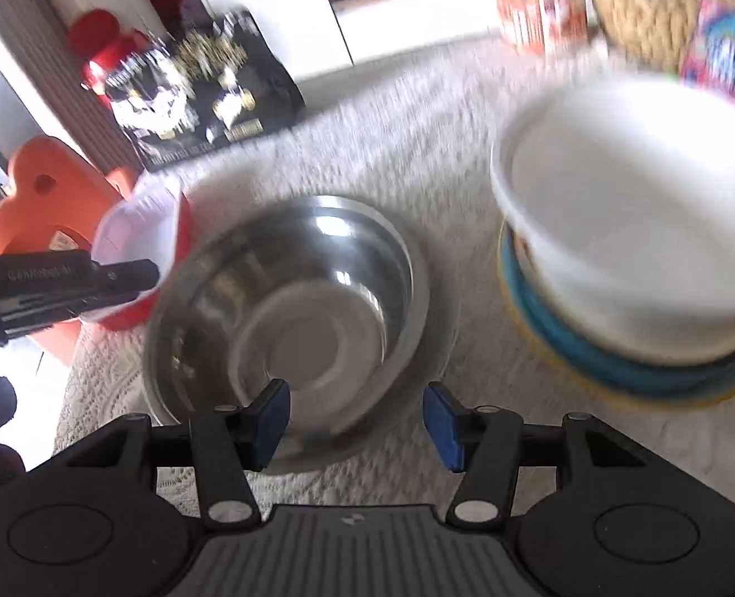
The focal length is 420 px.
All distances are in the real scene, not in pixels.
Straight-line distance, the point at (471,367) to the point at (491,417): 14.5 centimetres.
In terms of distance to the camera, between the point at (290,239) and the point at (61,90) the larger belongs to the point at (61,90).
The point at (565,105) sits 17.0 centimetres from the camera.
